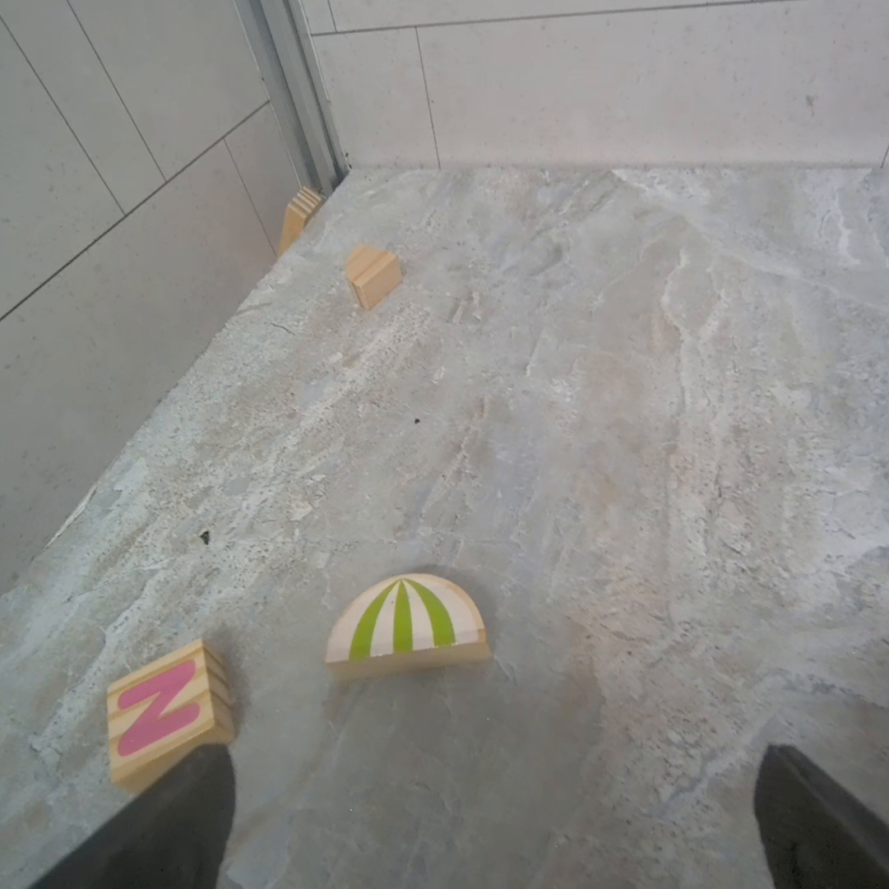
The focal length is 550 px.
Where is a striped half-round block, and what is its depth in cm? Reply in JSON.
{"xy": [413, 624], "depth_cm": 17.0}
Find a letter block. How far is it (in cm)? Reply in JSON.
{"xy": [171, 710], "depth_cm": 16.5}
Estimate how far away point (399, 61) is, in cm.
39.2
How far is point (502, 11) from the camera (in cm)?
35.5
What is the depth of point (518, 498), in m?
0.21
